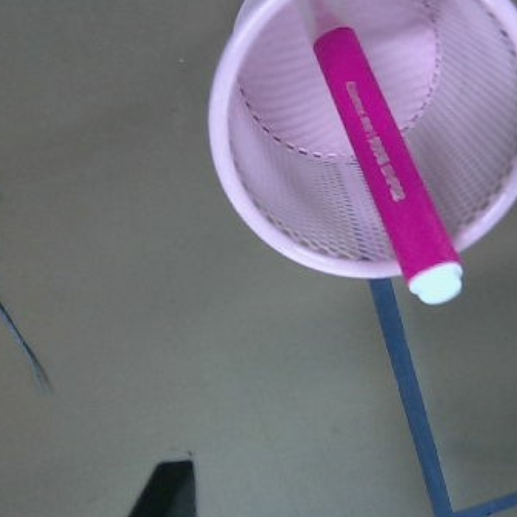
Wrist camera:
- Would the pink cup @ (510,154) be in the half of this photo touching the neighbouring image if the neighbour went on the left?
- no
- Would moving the pink cup @ (510,154) a bit to the right, as the camera sees it, bring it sideways closer to the pink pen @ (379,163)?
- no
